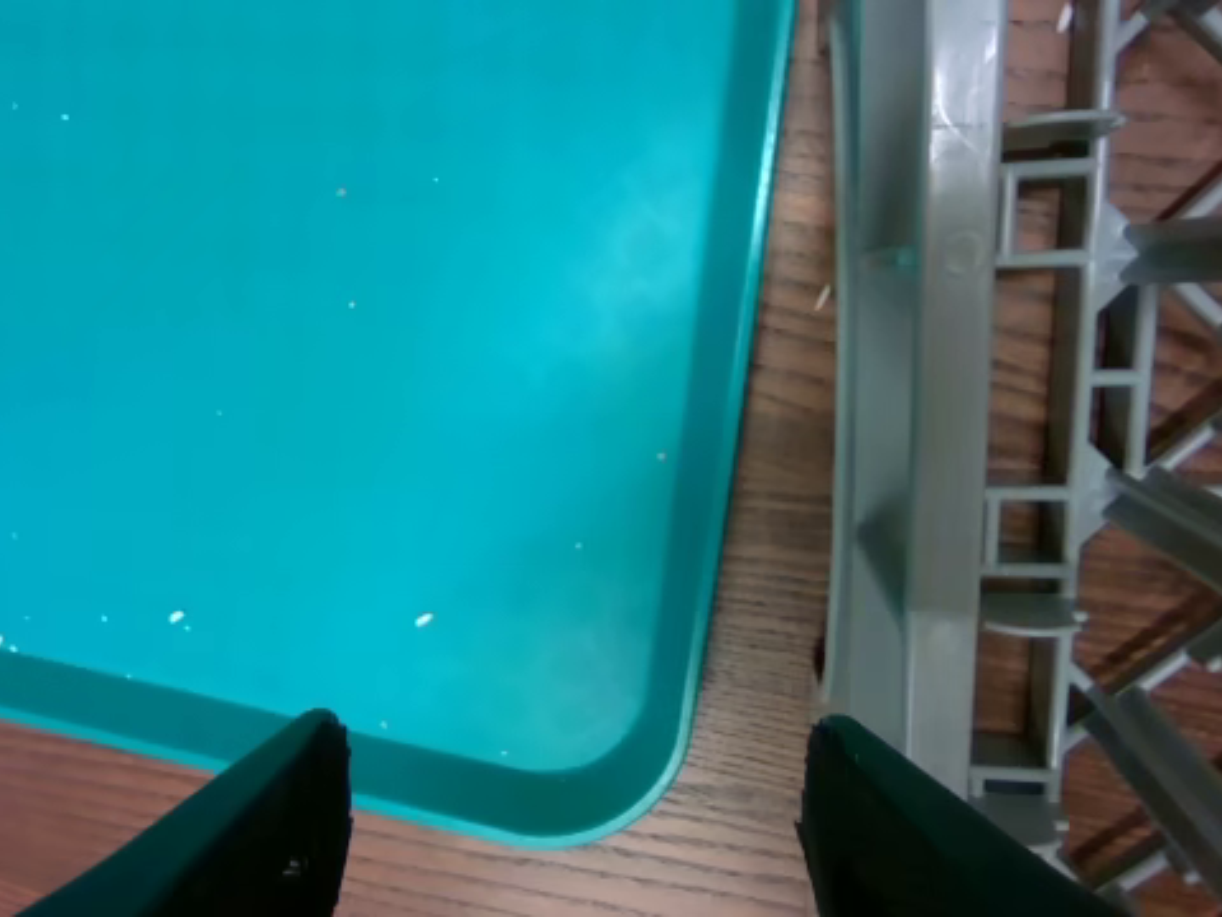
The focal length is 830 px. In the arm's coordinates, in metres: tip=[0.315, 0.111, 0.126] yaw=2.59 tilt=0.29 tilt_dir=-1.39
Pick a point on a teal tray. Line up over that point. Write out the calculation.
Teal tray: pixel (266, 281)
Going straight down, the gripper lands at: (671, 485)
Error right in the image: about -0.117 m
Error up in the image: about 0.053 m
Image right, in the arm's axes = (cos(yaw), sin(yaw)) = (cos(2.59), sin(2.59)) = (-0.852, 0.524)
Image up, in the arm's axes = (-sin(yaw), cos(yaw)) = (-0.524, -0.852)
Move = error right * image right + error up * image up = -0.117 * (-0.852, 0.524) + 0.053 * (-0.524, -0.852) = (0.072, -0.106) m
Goal = tip + move = (0.315, 0.111) + (0.072, -0.106) = (0.387, 0.005) m
Distance to move = sqrt(0.072^2 + (-0.106)^2) = 0.128 m
Already lined up (within 0.02 m)? 0.128 >= 0.02, so no
